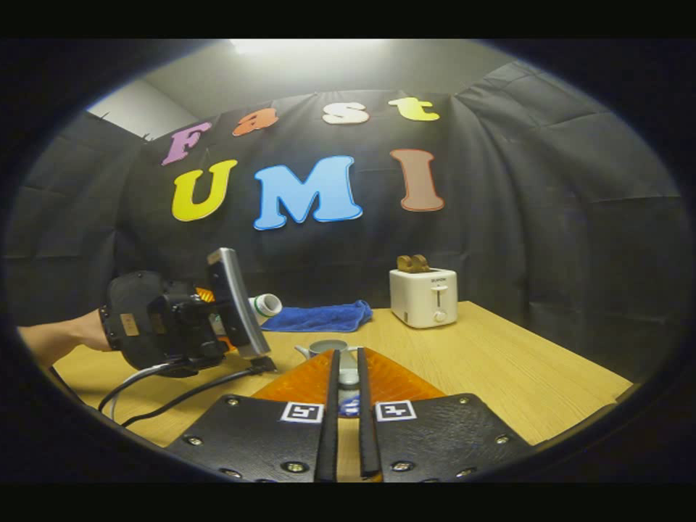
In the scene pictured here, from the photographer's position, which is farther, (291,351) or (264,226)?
(264,226)

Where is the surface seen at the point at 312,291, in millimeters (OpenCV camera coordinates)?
(-119, 117, 757)

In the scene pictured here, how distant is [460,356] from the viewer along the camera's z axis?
33.8 centimetres

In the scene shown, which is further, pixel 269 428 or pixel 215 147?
pixel 215 147

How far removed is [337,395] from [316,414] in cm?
2.4

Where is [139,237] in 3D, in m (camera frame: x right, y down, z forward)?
(-0.985, -0.139, 0.754)

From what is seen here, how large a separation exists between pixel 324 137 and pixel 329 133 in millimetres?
27

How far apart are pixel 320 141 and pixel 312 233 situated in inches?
15.96

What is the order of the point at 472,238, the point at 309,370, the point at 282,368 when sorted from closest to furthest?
the point at 309,370
the point at 282,368
the point at 472,238

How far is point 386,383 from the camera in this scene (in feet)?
0.312

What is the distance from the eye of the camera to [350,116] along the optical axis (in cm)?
74.4

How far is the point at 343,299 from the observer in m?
0.755

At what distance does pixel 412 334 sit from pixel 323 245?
1.363 feet

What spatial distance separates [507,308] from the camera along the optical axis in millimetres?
602

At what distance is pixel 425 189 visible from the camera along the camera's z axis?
2.310 ft

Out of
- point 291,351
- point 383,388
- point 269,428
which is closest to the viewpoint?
point 269,428

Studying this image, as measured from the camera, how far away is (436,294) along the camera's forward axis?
1.591 feet

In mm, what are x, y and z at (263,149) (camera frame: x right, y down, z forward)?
(-323, -501, 766)

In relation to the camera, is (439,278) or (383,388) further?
(439,278)

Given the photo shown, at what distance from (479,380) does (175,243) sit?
1063 mm

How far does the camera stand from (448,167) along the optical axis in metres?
0.695

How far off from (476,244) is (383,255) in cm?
32.0

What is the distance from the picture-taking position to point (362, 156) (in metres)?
0.721
